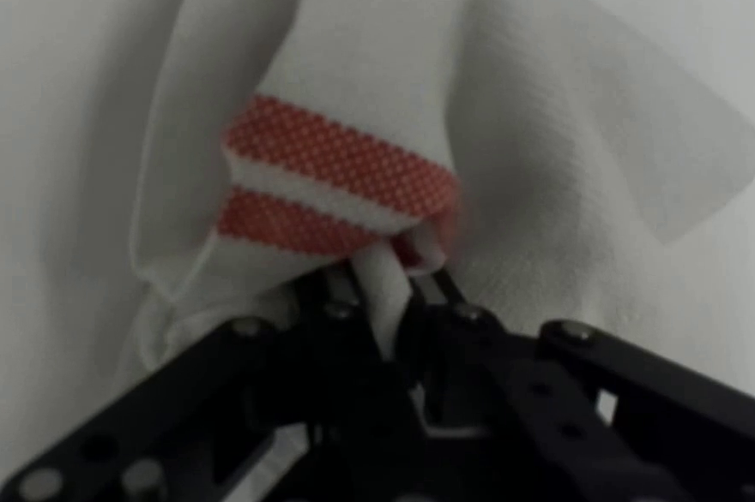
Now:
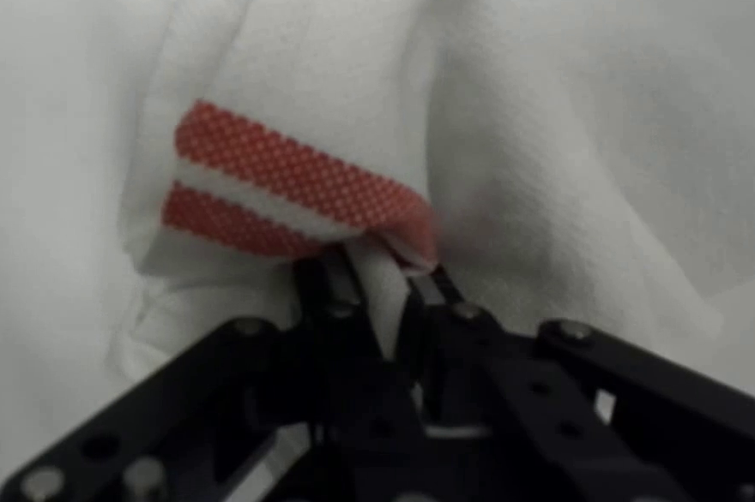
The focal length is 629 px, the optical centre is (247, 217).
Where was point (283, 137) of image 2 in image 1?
moved
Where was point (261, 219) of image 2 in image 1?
moved
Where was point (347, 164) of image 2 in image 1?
moved
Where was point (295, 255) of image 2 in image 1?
moved
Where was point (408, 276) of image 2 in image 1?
on the gripper
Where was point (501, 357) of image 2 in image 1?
on the gripper
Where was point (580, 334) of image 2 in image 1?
on the gripper
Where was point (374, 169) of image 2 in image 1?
moved
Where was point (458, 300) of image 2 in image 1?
on the gripper
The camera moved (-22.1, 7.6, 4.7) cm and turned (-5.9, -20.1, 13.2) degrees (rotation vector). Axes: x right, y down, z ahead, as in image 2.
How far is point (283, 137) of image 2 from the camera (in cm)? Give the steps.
In image 1: it moved, so can't triangulate
Estimated depth ≈ 13.6 cm
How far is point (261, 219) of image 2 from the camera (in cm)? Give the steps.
In image 1: it moved, so can't triangulate
Estimated depth ≈ 14.5 cm
